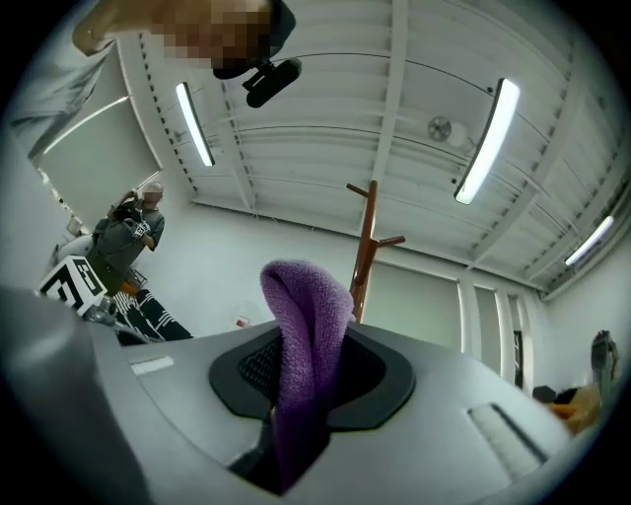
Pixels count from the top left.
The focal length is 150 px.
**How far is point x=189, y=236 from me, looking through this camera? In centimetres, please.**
Estimated at 222.4 centimetres.

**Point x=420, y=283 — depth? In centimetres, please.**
Its depth is about 174.9 centimetres.

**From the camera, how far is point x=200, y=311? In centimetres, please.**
147.5 centimetres from the camera.

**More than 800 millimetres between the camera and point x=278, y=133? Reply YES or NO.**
YES

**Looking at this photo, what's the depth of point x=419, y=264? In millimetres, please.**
Around 1891 millimetres.

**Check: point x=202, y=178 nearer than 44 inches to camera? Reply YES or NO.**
NO

